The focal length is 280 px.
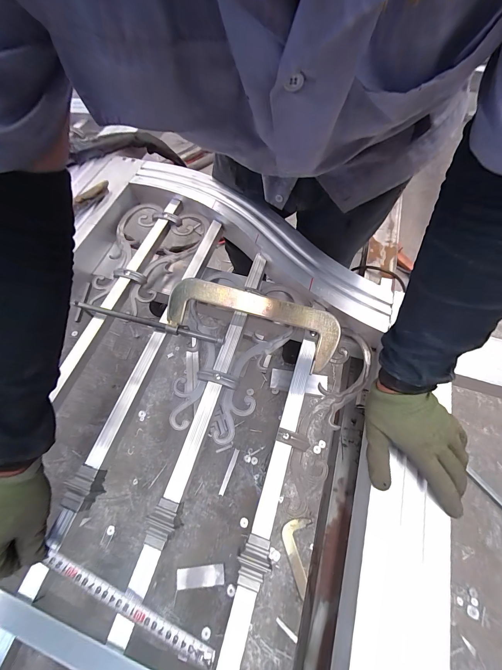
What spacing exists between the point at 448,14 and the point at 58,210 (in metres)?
0.32

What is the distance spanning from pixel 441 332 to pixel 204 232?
1.758 ft

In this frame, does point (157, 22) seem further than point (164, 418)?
No

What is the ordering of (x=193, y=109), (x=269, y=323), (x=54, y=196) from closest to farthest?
(x=193, y=109) → (x=54, y=196) → (x=269, y=323)

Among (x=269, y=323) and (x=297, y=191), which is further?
(x=269, y=323)

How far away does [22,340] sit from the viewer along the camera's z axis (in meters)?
0.26

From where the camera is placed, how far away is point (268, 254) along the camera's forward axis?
0.58 metres

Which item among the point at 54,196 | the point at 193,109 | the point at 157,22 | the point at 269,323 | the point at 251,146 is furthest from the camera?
the point at 269,323

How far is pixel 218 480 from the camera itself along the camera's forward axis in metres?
0.94

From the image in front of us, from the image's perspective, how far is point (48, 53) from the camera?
18.4cm

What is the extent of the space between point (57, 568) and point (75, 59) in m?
0.52

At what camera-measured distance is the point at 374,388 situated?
1.332 ft

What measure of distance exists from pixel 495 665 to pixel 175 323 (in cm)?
119.5

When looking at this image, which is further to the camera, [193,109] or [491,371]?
[491,371]

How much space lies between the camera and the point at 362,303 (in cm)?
51.7

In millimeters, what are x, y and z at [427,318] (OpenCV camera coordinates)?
(197, -19, 311)

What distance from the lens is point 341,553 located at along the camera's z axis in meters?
0.47

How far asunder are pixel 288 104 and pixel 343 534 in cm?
59.7

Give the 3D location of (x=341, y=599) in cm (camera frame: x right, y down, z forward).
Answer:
(12.2, 35.3, 37.2)

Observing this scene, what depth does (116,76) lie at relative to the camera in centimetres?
19.1

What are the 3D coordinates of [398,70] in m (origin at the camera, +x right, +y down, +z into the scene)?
(0.104, -0.187, 0.197)

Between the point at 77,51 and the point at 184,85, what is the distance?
68 mm

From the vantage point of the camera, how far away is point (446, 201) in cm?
27.2
